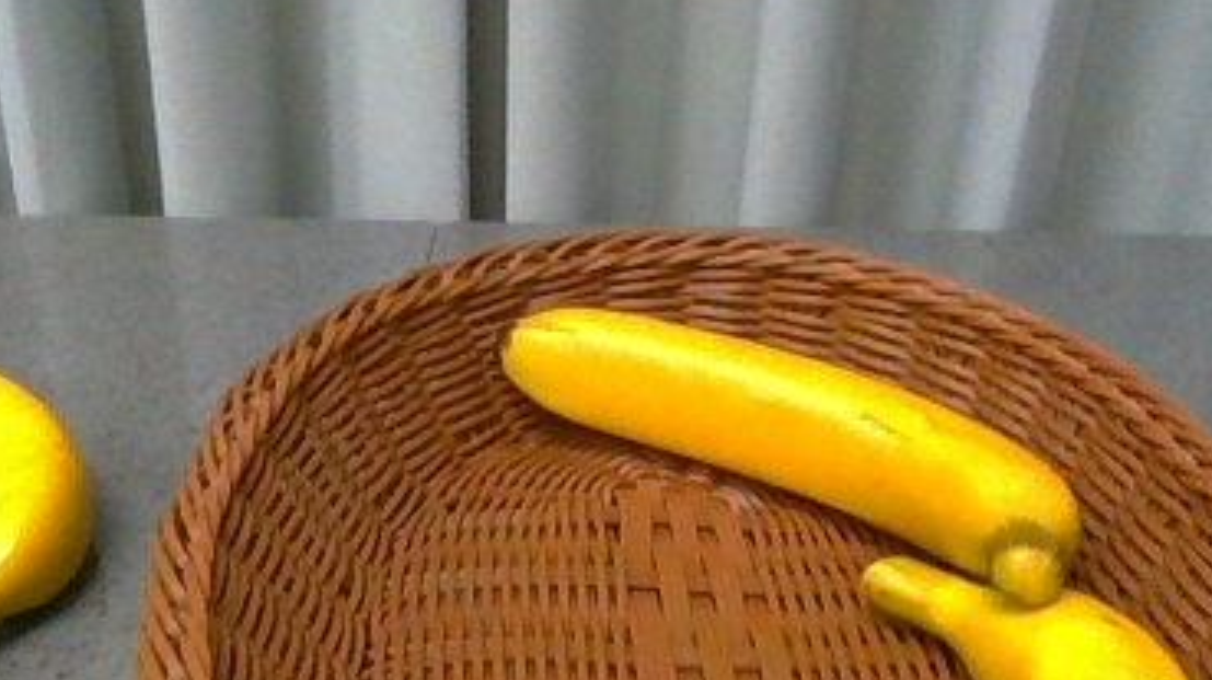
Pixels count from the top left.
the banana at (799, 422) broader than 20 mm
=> Yes.
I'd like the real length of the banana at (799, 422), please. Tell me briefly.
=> The true length of the banana at (799, 422), not its pixel size, is 174 mm.
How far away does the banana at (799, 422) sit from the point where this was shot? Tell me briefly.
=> Along the camera's viewing axis, the banana at (799, 422) is 381 mm out.
